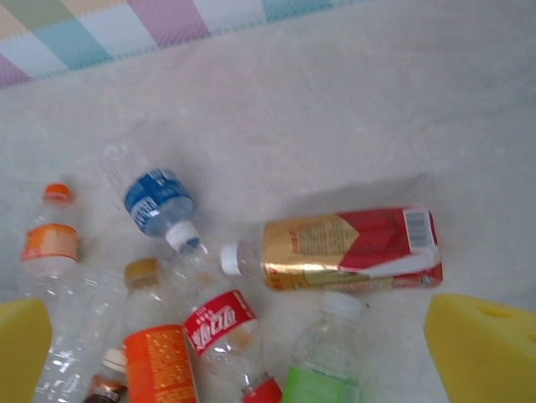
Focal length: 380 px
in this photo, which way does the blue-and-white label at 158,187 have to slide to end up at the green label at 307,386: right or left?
Right
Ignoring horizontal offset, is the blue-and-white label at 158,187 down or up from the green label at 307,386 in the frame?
Up
